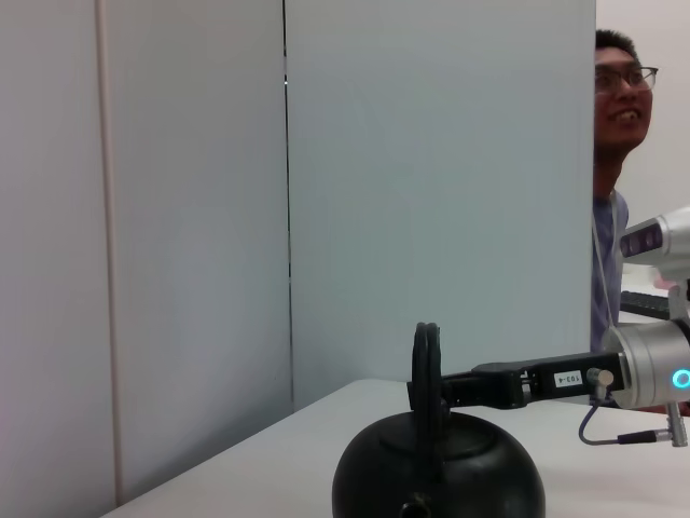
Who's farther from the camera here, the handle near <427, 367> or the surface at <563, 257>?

surface at <563, 257>

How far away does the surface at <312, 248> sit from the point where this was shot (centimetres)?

89.1

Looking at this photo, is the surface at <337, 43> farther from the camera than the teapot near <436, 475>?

yes

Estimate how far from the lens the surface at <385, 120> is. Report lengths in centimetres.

83.6

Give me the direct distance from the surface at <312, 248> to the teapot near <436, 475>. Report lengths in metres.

0.558

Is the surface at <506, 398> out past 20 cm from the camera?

yes

